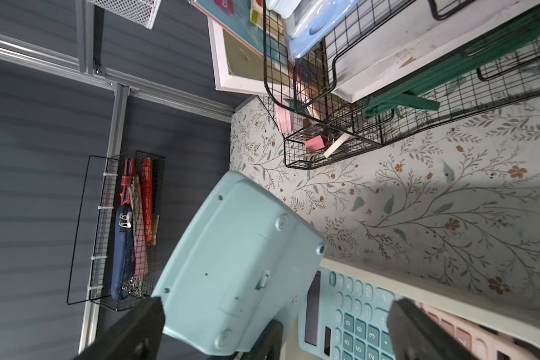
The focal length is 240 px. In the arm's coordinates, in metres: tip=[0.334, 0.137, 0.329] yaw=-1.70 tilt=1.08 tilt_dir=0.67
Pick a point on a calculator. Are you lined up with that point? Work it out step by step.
Calculator: at (344, 309)
Spot straight below the gripper: (500, 256)
Gap right in the picture ≈ -0.144 m
Gap up in the picture ≈ -0.071 m
Picture right, in the arm's axes = (cos(yaw), sin(yaw)) = (cos(-1.70), sin(-1.70)) = (-0.129, -0.992)
Picture up, in the arm's axes = (-sin(yaw), cos(yaw)) = (0.992, -0.129)
Move = gap right * picture right + gap up * picture up = -0.144 * (-0.129, -0.992) + (-0.071) * (0.992, -0.129) = (-0.052, 0.152) m
New position = tip + move = (0.334, 0.137) + (-0.052, 0.152) = (0.282, 0.289) m
Distance to move = sqrt((-0.052)^2 + 0.152^2) = 0.161 m
Lined up (within 0.02 m)? 0.161 >= 0.02, so no
